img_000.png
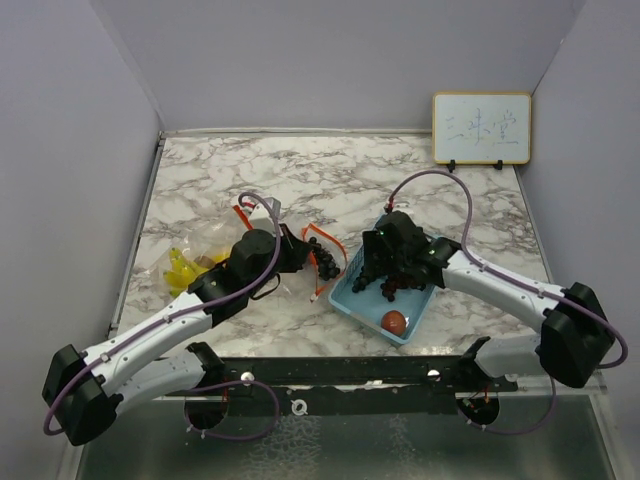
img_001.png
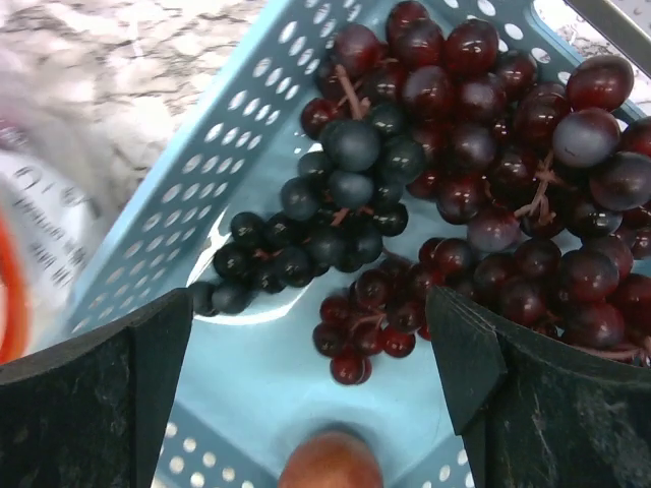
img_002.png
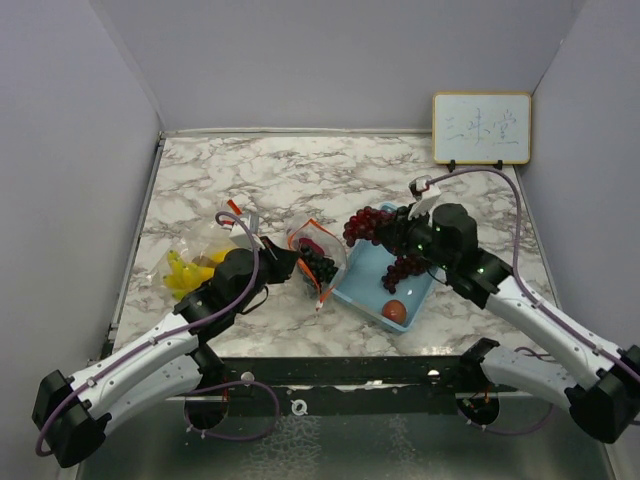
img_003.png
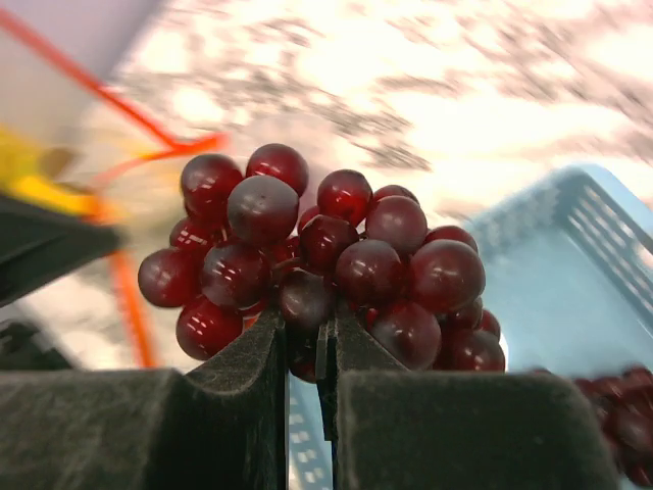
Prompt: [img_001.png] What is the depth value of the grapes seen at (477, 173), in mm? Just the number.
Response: 163

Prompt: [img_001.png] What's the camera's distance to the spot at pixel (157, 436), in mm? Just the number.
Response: 115

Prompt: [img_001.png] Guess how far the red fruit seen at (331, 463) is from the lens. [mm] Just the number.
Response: 212

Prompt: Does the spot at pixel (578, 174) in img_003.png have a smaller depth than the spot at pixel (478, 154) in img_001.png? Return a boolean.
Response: False

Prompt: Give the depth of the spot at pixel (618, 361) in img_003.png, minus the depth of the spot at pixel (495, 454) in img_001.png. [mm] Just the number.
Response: 192

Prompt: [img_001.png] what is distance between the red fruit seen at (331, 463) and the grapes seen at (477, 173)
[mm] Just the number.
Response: 165

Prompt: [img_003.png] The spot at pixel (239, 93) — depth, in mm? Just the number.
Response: 516

